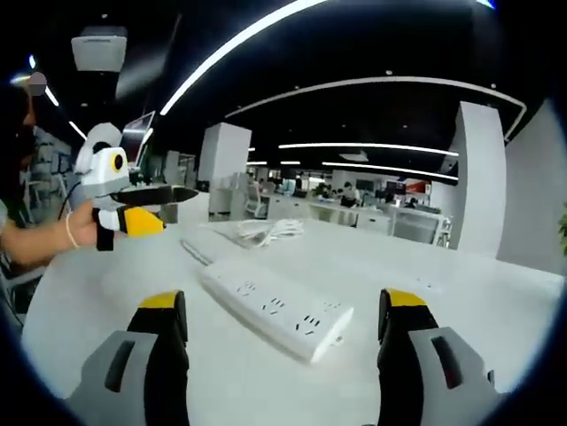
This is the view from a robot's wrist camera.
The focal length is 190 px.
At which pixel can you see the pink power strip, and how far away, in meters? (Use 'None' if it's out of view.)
None
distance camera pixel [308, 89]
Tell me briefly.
Around 2.60 meters.
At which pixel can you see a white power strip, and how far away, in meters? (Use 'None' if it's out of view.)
[273, 308], 0.18 meters
